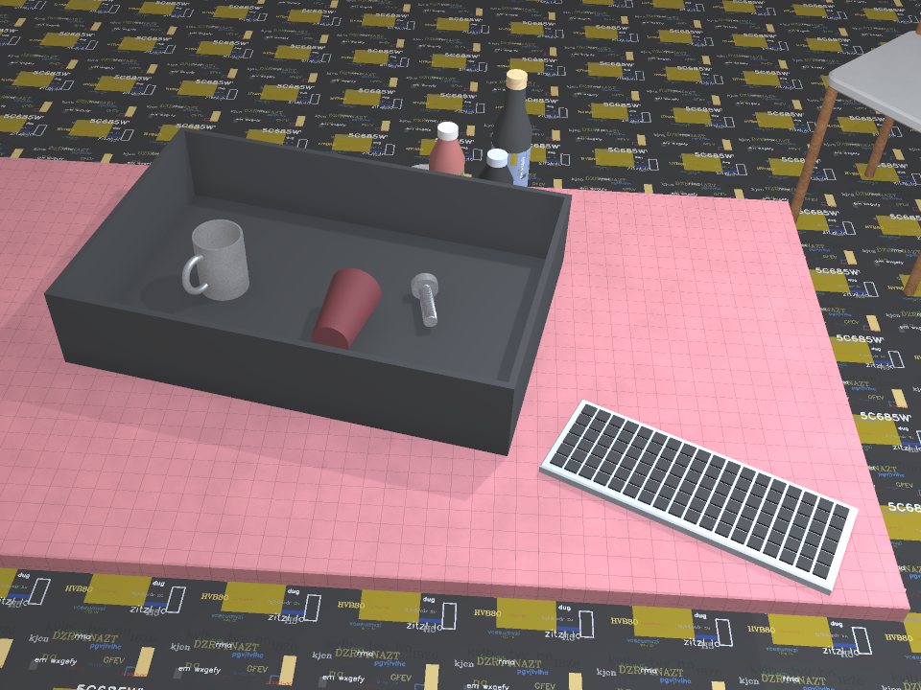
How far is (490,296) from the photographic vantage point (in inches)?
59.99

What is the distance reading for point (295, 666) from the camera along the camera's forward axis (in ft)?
6.370

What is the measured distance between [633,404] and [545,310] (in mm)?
178

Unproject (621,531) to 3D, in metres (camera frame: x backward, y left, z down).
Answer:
(-1.236, -0.187, 0.218)

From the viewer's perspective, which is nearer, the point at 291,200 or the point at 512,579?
the point at 512,579

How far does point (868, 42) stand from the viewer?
148.46 inches

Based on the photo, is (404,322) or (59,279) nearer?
(59,279)

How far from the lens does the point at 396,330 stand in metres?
1.466

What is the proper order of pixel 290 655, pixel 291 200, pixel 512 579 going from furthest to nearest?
pixel 290 655 > pixel 291 200 > pixel 512 579

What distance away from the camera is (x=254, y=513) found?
123.6 centimetres

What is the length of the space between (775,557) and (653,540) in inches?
5.36

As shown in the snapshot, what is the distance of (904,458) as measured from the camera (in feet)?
7.741

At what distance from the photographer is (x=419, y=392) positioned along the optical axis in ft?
4.175

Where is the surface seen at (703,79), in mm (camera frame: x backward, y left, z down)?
(-3543, -813, -890)

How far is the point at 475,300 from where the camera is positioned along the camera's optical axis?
1.517m

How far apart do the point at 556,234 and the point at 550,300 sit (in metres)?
0.101

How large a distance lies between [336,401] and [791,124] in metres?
2.487

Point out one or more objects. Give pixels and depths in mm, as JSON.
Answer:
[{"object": "keyboard", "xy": [703, 494], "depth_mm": 1258}, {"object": "cup", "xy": [345, 308], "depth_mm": 1399}]
